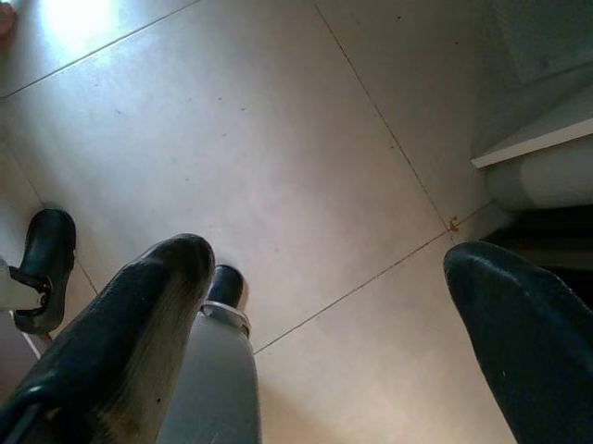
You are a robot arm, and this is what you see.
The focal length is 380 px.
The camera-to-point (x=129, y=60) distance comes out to 24.3 inches.
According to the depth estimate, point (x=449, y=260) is 3.9 inches from the camera.
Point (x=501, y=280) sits 3.0 inches from the camera.
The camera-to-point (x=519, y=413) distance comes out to 2.9 inches.
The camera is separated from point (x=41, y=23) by 23.8 inches.
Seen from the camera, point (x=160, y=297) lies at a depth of 2.7 inches.
